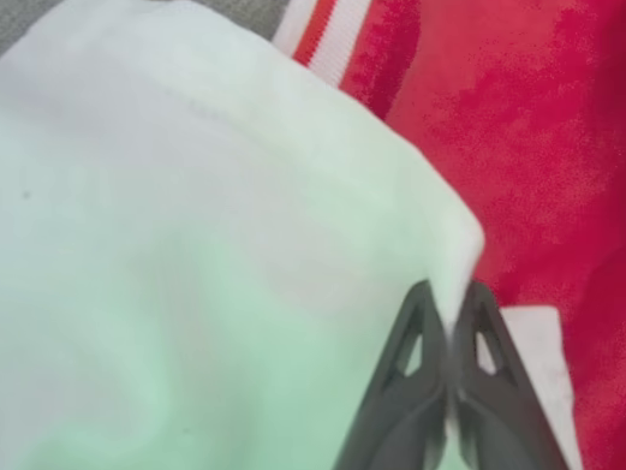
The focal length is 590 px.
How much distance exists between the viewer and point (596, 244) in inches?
4.86

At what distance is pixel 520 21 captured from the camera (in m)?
0.132

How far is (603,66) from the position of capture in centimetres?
12.9

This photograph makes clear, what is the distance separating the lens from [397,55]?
0.139 meters

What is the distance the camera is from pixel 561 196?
12.7cm

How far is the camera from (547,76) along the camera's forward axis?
131mm
